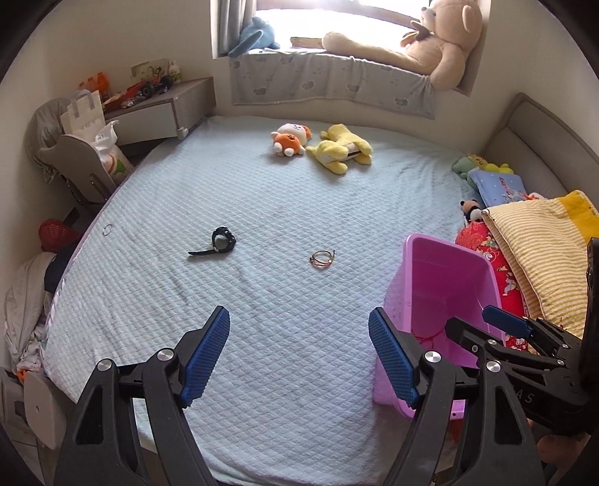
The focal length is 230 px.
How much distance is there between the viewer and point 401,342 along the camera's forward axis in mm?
90

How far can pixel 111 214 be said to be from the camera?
25.66 inches

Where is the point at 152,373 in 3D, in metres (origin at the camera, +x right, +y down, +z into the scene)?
(-0.057, 0.048, 0.067)

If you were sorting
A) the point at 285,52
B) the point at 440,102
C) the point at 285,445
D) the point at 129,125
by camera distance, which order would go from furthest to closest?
the point at 440,102
the point at 285,52
the point at 129,125
the point at 285,445

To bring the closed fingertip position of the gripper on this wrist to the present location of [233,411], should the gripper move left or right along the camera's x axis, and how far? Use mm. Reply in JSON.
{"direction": "left", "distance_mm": 136}

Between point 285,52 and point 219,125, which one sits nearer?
point 285,52

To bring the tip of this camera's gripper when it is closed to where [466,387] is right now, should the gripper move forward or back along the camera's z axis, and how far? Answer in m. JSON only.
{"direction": "back", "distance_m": 0.068}

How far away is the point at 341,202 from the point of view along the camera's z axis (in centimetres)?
74.4

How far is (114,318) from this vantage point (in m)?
0.45

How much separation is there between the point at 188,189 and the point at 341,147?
581 millimetres

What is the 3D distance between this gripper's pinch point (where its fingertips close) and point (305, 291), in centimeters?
42.2

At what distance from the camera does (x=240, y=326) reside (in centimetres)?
48.3

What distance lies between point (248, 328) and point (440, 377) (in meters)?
0.47

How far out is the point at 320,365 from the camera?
17.52 inches

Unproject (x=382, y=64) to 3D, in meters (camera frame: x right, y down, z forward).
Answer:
(0.438, -0.982, 0.857)

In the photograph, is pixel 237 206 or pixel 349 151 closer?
pixel 237 206

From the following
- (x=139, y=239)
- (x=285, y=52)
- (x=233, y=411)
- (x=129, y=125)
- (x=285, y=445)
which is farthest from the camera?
(x=285, y=52)

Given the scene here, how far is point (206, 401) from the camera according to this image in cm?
37.3

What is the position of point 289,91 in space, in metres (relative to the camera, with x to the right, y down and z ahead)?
(-0.053, -0.854, 1.021)

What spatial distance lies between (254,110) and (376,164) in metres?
0.77

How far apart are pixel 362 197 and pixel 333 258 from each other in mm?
288

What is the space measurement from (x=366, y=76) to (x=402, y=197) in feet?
2.35

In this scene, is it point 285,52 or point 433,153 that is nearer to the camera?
point 285,52

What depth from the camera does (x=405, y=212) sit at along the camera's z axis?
740 millimetres

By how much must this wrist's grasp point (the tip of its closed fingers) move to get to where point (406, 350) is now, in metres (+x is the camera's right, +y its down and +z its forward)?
(0.046, 0.009, -0.045)

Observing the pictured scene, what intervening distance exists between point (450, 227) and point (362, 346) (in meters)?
0.57

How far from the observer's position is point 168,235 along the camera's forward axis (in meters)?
0.62
